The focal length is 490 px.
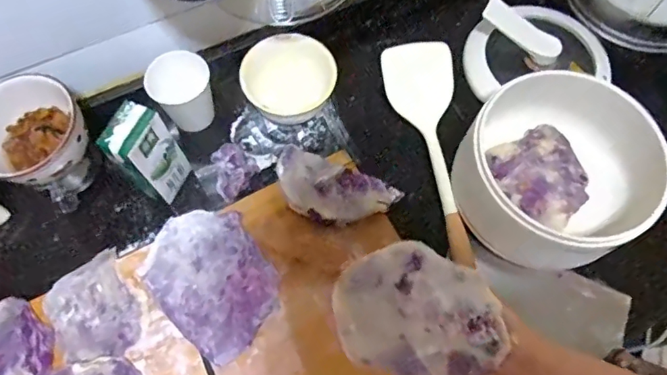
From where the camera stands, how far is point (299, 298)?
1.750 feet

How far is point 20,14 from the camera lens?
62.6cm

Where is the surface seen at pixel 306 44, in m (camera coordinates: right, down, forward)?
(-0.035, -0.181, 0.624)

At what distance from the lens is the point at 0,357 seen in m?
0.501

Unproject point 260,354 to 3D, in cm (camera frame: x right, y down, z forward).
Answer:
(-7.6, 17.5, 51.8)

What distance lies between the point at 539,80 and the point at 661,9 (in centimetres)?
26.1

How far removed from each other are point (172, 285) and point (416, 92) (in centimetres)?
38.0

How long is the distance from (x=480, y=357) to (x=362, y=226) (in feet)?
0.744

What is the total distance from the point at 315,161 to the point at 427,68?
0.201 m

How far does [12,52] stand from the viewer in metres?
0.617

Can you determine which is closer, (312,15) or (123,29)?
(312,15)

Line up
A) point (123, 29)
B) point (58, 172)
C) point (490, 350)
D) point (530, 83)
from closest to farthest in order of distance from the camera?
1. point (490, 350)
2. point (58, 172)
3. point (530, 83)
4. point (123, 29)

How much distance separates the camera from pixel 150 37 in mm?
701

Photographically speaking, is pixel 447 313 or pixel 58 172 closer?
pixel 447 313

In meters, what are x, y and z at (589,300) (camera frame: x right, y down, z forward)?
(0.295, 0.130, 0.570)

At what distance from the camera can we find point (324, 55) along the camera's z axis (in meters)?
0.618

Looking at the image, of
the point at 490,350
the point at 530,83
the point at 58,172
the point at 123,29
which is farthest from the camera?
the point at 123,29

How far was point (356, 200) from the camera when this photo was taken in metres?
0.569

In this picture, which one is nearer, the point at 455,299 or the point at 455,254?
the point at 455,299

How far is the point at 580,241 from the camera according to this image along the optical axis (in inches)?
18.56

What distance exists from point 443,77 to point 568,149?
17.8cm

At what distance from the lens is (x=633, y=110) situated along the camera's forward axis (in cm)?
53.2

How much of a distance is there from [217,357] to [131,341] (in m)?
0.093
